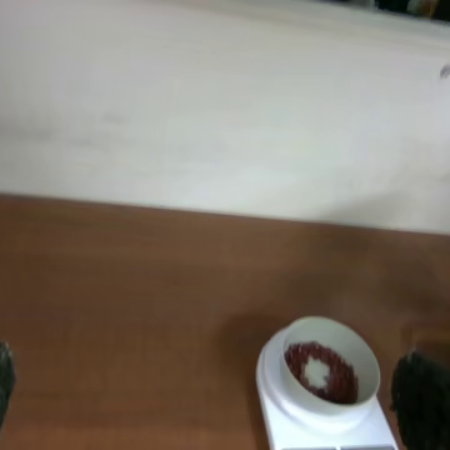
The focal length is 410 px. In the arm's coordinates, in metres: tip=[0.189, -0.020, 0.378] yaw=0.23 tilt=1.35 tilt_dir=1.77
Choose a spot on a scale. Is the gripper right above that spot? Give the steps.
Scale: pixel (300, 430)
Where the gripper would land: below the picture
Error right in the picture ≈ 0.165 m
Error up in the picture ≈ 0.161 m
Picture right, in the arm's axes = (cos(yaw), sin(yaw)) = (cos(0.23), sin(0.23)) = (0.974, 0.228)
Picture up, in the arm's axes = (-sin(yaw), cos(yaw)) = (-0.228, 0.974)
Move = error right × picture right + error up × picture up = 0.165 × (0.974, 0.228) + 0.161 × (-0.228, 0.974) = (0.124, 0.194) m
Target = tip + move = (0.189, -0.020) + (0.124, 0.194) = (0.313, 0.174) m
Distance to move = √(0.124² + 0.194²) = 0.230 m
Lined up (within 0.02 m)? 0.230 ≥ 0.02, so no
